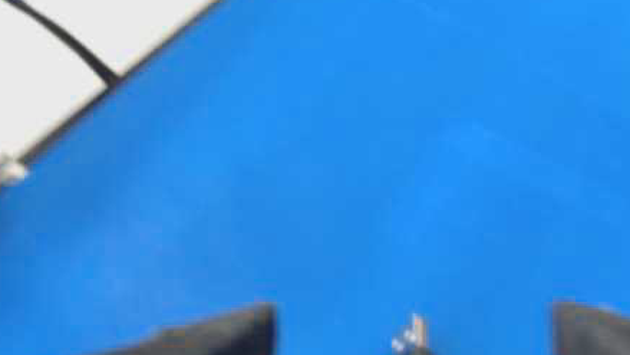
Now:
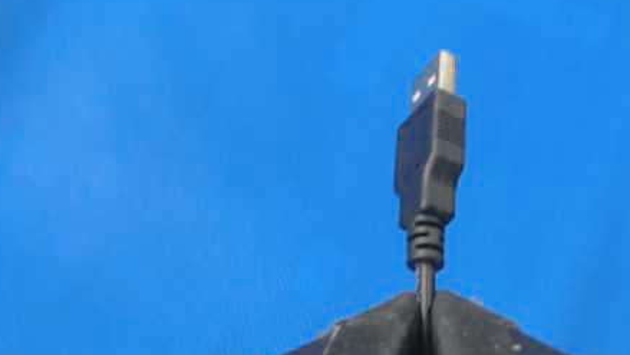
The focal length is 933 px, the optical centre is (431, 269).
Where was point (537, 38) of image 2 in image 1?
[562, 207]
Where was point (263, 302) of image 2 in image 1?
out of view
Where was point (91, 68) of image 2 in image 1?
[165, 202]
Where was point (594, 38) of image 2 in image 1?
[613, 210]
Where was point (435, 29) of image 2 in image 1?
[472, 193]
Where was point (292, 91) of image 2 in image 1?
[342, 236]
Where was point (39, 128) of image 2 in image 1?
[115, 250]
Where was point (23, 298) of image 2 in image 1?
out of view
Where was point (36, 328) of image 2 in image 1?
out of view
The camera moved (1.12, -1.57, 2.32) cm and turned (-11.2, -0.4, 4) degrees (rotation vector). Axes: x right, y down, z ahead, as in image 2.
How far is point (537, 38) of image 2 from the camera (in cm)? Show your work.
Same point in image 1: (562, 207)
Lens distortion: small
Corrected for the turn = (562, 207) rotated by (11.2, 0.4, -4) degrees = (562, 9)
Parallax in y = 9 - 38 = -29 px
Pixels from centre = 9 - 269 = -260 px
Depth = (focal length * move down - pixels from centre * move ahead) / parallax = (933 * (-1.57) - (-260) * 2.32) / (-29) = (-1464.81 - (-603.2)) / (-29) = -861.61 / (-29) = 29.7 cm
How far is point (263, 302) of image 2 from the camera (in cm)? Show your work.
Same point in image 1: out of view, so can't triangulate
Depth by eye ≈ 24.4 cm
